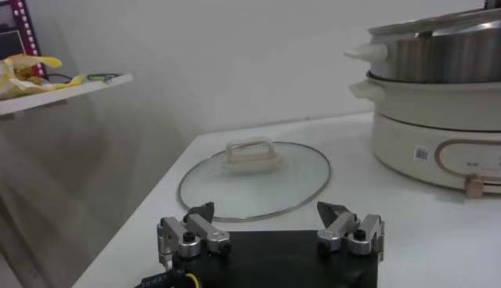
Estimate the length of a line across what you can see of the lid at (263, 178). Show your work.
True span: about 28.2 cm
Edges: (178, 190), (330, 169)
Apparent span = sqrt((330 - 178)^2 + (190 - 169)^2) = 153 px
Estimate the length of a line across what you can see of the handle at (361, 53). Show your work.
True span: about 6.5 cm
Edges: (344, 53), (387, 53)
Apparent span = 387 - 344 = 43 px
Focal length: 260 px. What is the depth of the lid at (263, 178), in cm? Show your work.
Depth = focal length * true span / apparent span = 260 * 28.2 / 153 = 47.9 cm
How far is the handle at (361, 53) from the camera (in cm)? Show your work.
Depth = focal length * true span / apparent span = 260 * 6.5 / 43 = 39.3 cm
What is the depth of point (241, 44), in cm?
69.4
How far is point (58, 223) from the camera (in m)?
1.01
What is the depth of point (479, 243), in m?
0.27
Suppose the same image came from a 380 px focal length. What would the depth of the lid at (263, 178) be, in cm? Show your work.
Depth = focal length * true span / apparent span = 380 * 28.2 / 153 = 70.0 cm
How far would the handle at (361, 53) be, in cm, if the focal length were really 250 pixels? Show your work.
Depth = focal length * true span / apparent span = 250 * 6.5 / 43 = 37.8 cm
